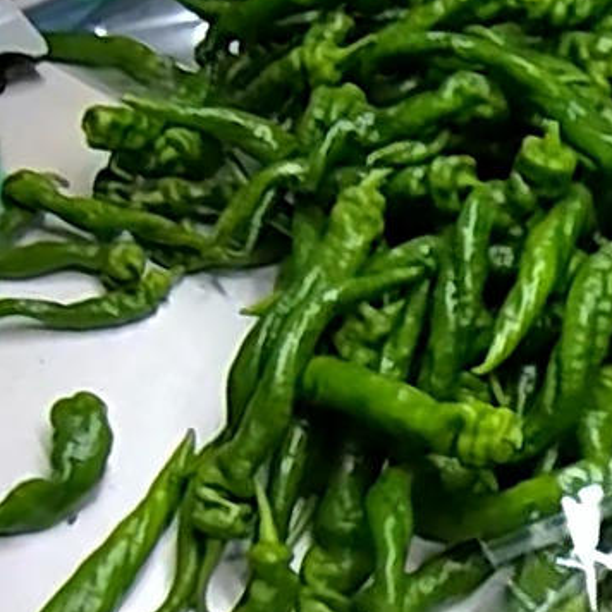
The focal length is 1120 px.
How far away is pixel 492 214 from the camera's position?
68.1 centimetres

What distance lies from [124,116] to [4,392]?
24.9cm

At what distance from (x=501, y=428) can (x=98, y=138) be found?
18.83 inches

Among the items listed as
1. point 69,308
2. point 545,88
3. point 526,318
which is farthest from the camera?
point 69,308

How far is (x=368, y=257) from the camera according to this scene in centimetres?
70.7

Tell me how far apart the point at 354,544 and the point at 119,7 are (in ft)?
2.38

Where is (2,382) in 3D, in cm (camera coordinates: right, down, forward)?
(-22.8, 5.8, 84.0)

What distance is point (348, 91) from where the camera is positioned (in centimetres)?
81.3

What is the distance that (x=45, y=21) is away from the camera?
1.15 metres

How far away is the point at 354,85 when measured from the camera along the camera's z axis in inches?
32.78

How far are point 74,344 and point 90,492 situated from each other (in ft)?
0.50

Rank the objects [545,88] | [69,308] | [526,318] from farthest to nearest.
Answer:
1. [69,308]
2. [545,88]
3. [526,318]

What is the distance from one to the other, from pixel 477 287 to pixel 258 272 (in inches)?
10.54

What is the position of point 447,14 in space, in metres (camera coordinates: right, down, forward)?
(0.104, -0.213, 0.838)

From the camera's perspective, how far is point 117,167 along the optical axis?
0.95m

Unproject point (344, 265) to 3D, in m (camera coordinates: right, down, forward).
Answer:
(0.024, -0.025, 0.702)

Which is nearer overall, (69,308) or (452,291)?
(452,291)

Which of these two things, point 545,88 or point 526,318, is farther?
point 545,88

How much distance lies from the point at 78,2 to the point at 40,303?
0.43 m

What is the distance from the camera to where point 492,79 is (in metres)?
0.74

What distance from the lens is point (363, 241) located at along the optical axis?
2.329ft

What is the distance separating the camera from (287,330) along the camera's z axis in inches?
26.89
